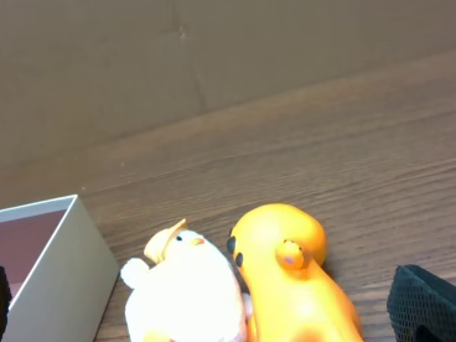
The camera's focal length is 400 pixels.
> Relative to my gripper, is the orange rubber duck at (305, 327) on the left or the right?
right
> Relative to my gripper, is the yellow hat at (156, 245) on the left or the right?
left
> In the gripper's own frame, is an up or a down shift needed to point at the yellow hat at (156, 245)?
down
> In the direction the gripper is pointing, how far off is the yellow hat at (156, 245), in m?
around 0.188 m
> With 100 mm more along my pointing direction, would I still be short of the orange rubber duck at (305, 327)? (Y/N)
N
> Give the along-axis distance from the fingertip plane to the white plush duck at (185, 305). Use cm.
around 10.6 cm
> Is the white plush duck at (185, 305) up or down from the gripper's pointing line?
down
